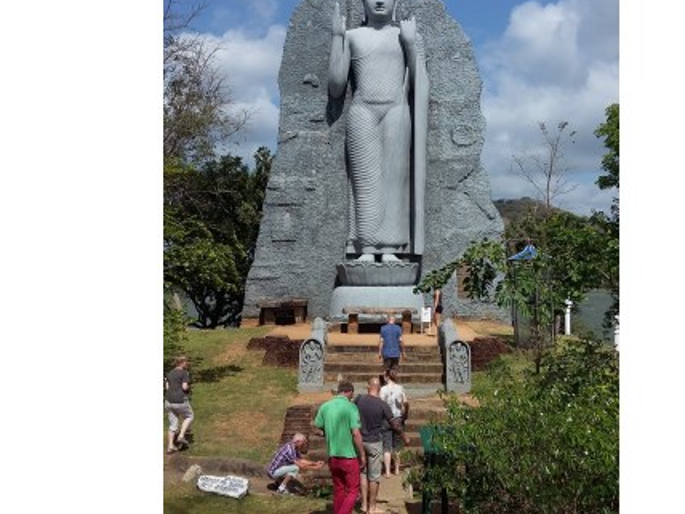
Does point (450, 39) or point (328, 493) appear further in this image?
point (450, 39)

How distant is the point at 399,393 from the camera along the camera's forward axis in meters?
7.45

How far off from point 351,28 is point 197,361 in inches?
245

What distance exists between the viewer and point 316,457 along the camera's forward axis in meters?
7.96

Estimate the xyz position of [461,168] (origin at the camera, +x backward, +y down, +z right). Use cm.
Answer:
(-1407, -154, 208)

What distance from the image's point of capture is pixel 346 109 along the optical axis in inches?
526

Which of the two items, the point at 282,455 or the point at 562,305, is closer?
the point at 562,305

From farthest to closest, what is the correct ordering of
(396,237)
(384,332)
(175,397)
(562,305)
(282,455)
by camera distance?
(396,237) > (384,332) > (175,397) > (282,455) > (562,305)

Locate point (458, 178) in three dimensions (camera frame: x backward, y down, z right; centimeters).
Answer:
(-1408, -137, 203)

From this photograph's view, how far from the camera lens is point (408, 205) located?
13.0 meters

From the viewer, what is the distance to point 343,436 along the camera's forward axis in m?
5.50

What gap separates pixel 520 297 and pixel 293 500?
2291mm

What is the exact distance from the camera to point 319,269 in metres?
14.3

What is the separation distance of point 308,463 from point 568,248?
3.38 m

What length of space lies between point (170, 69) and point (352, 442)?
5716mm

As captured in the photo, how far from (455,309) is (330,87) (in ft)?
14.4

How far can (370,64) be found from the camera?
498 inches

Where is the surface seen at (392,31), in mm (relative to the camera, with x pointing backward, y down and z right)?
(-12530, -3538, 785)

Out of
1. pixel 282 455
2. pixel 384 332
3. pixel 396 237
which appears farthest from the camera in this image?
pixel 396 237

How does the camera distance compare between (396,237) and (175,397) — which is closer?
(175,397)

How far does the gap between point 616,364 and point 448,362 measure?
15.6ft

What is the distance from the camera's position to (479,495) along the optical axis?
5508mm

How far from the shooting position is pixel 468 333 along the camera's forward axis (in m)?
12.0
